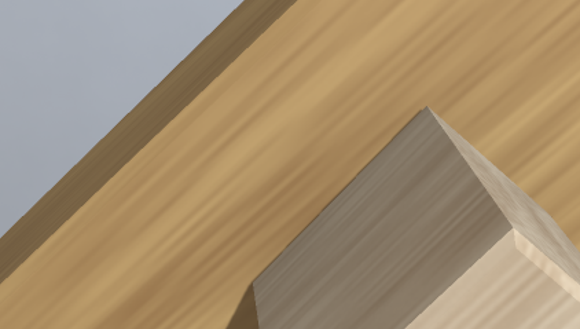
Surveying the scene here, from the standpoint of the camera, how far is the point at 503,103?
0.481 feet

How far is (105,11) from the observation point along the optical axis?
33.38 inches

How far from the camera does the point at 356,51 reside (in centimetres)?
14.1

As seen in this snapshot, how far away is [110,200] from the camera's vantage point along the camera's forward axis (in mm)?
146

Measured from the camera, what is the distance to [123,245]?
0.489 feet

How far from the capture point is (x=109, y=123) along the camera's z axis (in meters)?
0.890

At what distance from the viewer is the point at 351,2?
13.8cm

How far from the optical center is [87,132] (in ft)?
2.923

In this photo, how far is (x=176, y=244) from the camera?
0.150 metres
